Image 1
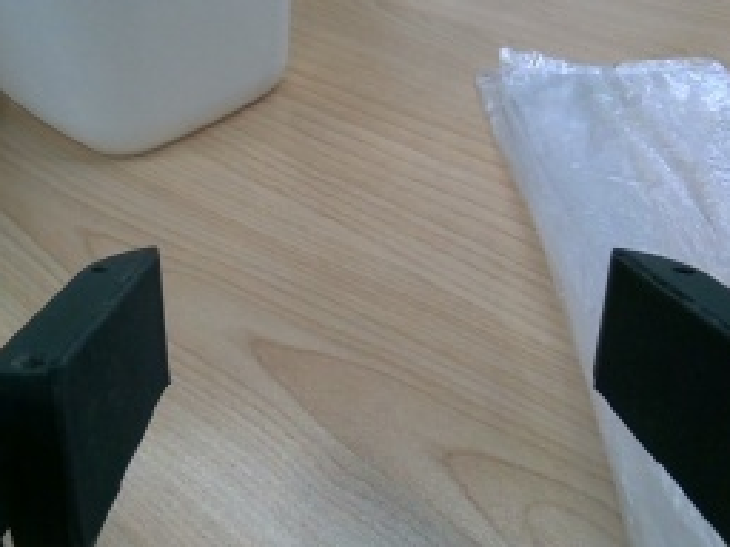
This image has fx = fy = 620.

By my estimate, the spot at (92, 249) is 0.184 m from the camera.
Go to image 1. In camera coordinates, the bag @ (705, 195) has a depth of 0.223 m.
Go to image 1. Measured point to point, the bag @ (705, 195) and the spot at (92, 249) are 0.207 m apart.
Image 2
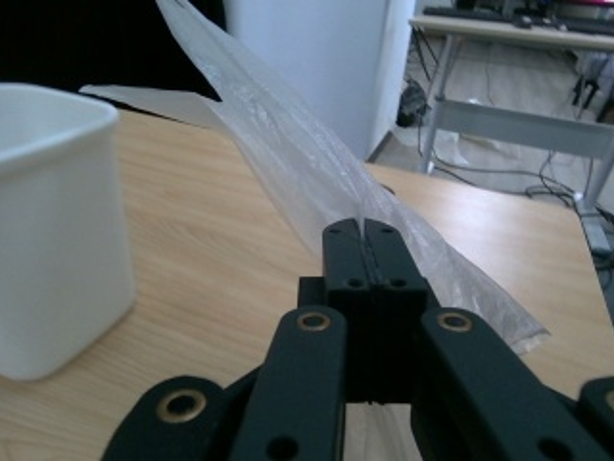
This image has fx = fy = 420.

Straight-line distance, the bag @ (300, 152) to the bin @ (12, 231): 0.166 m.
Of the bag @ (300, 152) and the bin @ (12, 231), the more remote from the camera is the bin.
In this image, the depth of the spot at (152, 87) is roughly 1.673 m.
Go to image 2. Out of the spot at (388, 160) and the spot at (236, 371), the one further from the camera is the spot at (388, 160).
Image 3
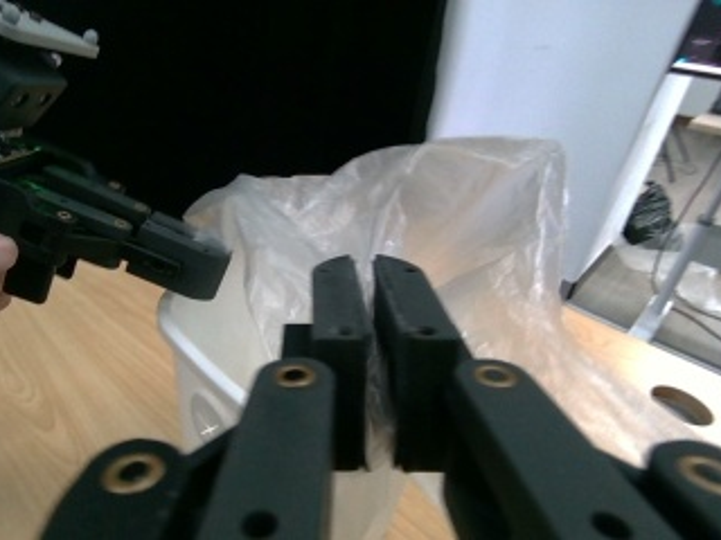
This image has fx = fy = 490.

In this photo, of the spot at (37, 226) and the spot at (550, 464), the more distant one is the spot at (37, 226).
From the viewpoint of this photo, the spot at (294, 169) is 1.680 m away.
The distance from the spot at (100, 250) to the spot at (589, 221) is 1.858 m.
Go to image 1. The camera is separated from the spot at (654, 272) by 0.091 m.
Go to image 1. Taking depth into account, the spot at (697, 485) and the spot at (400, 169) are 0.163 m apart.
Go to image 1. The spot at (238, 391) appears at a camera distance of 0.150 m.
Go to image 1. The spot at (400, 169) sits 0.227 m from the camera.
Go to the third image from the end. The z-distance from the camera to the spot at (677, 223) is 0.211 m.
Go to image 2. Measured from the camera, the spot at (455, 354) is 0.060 m away.
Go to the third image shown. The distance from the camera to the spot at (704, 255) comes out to 1.686 m.
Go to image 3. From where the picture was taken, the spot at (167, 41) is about 1.198 m away.
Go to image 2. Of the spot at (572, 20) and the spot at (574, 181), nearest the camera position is the spot at (572, 20).
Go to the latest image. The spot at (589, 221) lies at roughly 1.801 m from the camera.
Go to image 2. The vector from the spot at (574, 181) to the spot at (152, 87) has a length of 1.994 m.
